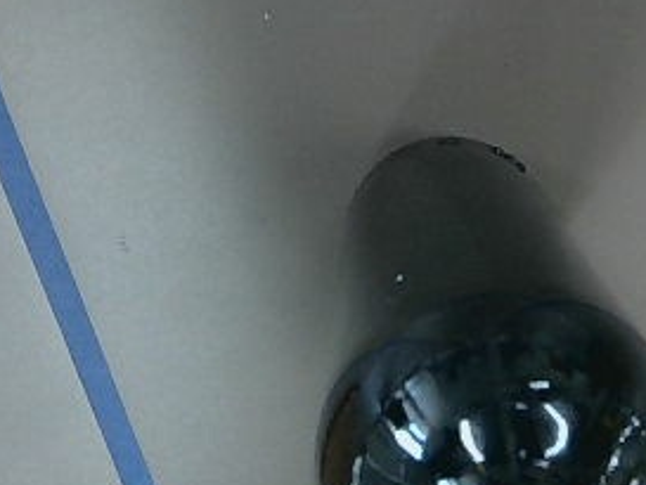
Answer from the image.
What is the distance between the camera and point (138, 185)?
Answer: Around 34.8 cm
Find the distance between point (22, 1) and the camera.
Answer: Around 33.2 cm
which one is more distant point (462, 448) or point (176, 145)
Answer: Point (176, 145)
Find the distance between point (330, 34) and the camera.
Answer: Around 33.1 cm
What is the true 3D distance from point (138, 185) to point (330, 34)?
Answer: Around 7.6 cm
